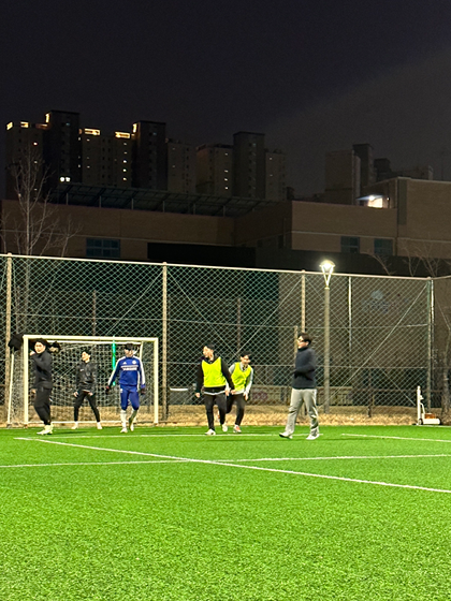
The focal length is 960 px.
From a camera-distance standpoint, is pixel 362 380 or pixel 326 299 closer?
pixel 326 299

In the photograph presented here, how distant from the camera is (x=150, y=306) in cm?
4435

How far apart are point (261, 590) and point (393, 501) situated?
12.0 feet

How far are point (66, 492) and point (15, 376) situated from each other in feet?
39.9

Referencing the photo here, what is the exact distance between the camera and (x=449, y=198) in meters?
76.1

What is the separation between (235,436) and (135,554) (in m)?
12.9

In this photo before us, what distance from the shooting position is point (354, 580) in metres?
4.99

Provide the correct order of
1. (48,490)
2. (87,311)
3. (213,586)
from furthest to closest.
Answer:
(87,311) > (48,490) > (213,586)

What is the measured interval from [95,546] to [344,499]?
301 cm

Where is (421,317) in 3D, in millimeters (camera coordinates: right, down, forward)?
(8301, 712, 41120)

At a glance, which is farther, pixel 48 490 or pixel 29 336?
pixel 29 336

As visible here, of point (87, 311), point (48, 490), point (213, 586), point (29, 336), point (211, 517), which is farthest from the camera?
point (87, 311)

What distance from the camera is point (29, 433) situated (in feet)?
60.6

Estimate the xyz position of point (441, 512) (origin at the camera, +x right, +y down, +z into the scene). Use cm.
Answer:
(169, 166, 752)

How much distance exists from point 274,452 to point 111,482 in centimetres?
478

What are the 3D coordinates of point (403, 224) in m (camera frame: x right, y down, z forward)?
(13.47, -5.73, 73.88)

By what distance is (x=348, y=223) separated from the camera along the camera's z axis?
71680 millimetres

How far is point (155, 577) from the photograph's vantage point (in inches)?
197

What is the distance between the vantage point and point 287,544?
6008 millimetres

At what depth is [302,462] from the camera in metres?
12.2

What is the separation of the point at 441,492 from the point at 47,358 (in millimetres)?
10562

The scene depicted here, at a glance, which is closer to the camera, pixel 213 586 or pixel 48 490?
pixel 213 586

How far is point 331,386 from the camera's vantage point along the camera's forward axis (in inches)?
1024
